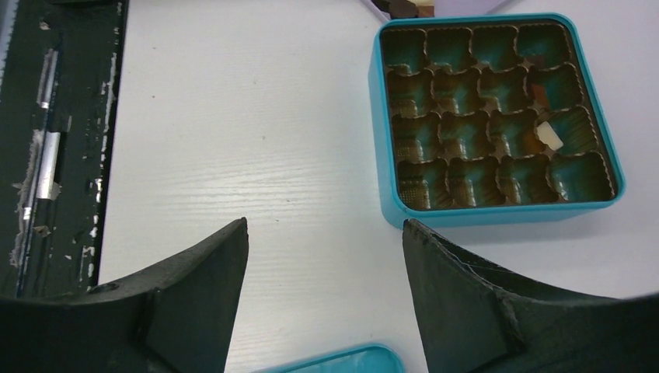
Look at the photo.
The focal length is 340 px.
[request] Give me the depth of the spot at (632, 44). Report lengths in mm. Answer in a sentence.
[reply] From the viewpoint of this photo, the spot at (632, 44) is 366 mm away.
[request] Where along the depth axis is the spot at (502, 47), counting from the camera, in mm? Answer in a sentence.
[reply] The camera sees the spot at (502, 47) at a depth of 319 mm.
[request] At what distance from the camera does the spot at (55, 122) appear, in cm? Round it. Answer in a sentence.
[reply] The depth of the spot at (55, 122) is 34 cm.
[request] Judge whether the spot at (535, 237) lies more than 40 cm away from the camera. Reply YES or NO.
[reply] NO.
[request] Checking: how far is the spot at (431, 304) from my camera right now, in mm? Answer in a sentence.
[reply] Seen from the camera, the spot at (431, 304) lies at a depth of 107 mm.
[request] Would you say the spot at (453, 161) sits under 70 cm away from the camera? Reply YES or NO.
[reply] YES.
